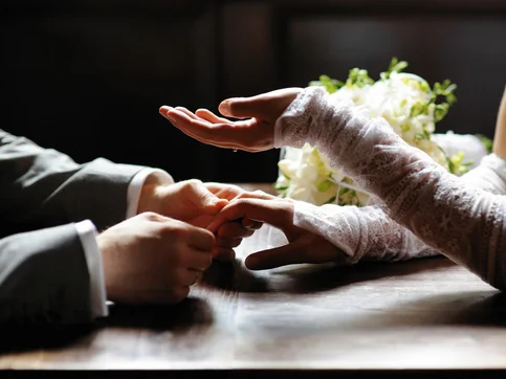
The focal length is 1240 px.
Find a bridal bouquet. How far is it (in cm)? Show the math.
Position in the image: (371, 103)
Endpoints: (279, 193), (448, 82)
Apparent span = sqrt((448 - 279)^2 + (193 - 82)^2) = 202 px
Real span ≈ 22.7 cm
Depth = focal length * real span / apparent span = 1240 * 22.7 / 202 = 139.3 cm
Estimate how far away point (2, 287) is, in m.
1.024
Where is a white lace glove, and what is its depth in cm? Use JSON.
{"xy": [417, 192], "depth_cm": 111.6}
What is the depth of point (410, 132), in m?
1.371
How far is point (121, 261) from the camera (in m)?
1.081
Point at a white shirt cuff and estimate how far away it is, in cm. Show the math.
Position in the image: (93, 267)
Endpoints: (85, 220), (102, 316)
Apparent span = sqrt((102 - 85)^2 + (316 - 220)^2) = 97 px
Real span ≈ 8.2 cm
Depth = focal length * real span / apparent span = 1240 * 8.2 / 97 = 104.8 cm
